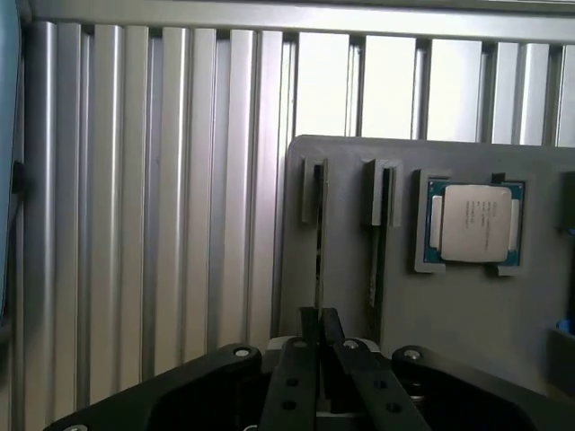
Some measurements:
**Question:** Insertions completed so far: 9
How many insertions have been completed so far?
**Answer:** 9 insertions

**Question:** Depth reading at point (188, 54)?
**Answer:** 21.0 cm

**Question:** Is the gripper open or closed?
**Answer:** Closed or nearly closed

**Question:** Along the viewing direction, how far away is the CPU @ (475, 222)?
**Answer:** 19.1 cm

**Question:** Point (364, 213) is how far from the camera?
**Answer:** 20.1 cm

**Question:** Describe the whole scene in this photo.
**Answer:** A black gripper reaches in from the bottom edge over a ribbed, silvery metal surface. On the right is a grey holder with slots, and a square chip with a metallic lid and a blue-green edge sits in it. Parts of blue objects show at the left and right edges.

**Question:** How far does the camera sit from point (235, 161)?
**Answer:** 21.2 cm

